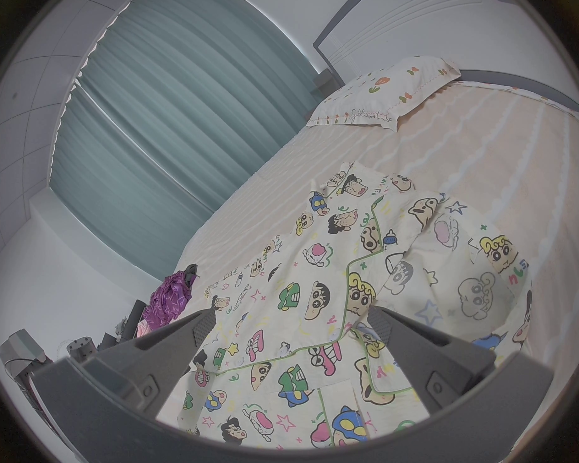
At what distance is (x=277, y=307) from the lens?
244 mm

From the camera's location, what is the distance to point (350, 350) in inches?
5.56

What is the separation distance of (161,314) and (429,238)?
2.984 ft

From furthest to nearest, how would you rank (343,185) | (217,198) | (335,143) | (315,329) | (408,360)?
1. (217,198)
2. (335,143)
3. (343,185)
4. (315,329)
5. (408,360)

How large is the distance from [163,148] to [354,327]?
6.039ft

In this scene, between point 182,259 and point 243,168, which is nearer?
point 182,259

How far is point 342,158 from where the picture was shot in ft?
1.337

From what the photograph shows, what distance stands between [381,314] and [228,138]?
5.212ft

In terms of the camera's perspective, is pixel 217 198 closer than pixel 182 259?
No

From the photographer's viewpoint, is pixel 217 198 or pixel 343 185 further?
pixel 217 198

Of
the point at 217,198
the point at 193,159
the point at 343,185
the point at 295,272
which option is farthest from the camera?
the point at 217,198

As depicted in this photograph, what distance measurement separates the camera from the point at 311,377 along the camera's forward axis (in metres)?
0.147

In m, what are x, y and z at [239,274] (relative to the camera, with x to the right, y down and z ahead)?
(-0.125, 0.107, 0.391)

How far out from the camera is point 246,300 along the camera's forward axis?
12.17 inches

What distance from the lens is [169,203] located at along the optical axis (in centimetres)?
148.7

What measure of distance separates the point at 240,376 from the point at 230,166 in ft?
5.088

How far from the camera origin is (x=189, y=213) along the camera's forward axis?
62.77 inches

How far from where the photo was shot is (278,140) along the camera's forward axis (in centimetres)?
136.2

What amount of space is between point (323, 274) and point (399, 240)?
0.109m

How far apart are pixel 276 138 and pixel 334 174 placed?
1209 millimetres

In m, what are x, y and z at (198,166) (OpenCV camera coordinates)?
(-0.862, -0.619, 1.348)

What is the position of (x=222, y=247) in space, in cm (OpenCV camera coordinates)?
(-27.6, 6.4, 63.5)

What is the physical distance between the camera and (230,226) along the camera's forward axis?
28.83 inches
